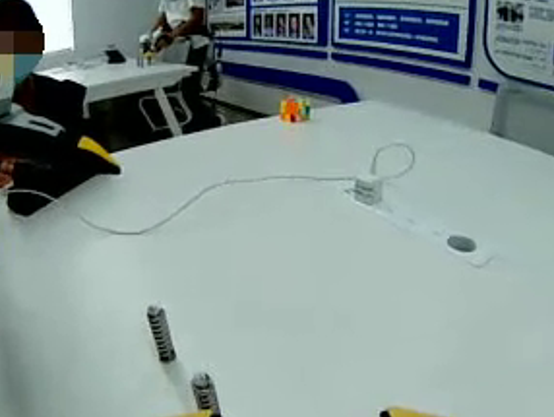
### If you measured from the camera, would point x=430, y=204 or point x=417, y=14 be closer?
Point x=430, y=204

### Distance of point x=370, y=274 from the lens? A rough figure will do. Spell it out.
Four hundred forty-eight millimetres

### In this picture, how far from the camera is point x=297, y=165? A rough figure will do. Spell it out.
Seven hundred fifty-seven millimetres

### Which object has the greater depth, point x=144, y=192 or point x=413, y=359?
Point x=144, y=192

### How far away does point x=229, y=113 sit from the point where this was shot? A rough figure will do. Spell it out.
Four thousand three hundred fifty-three millimetres

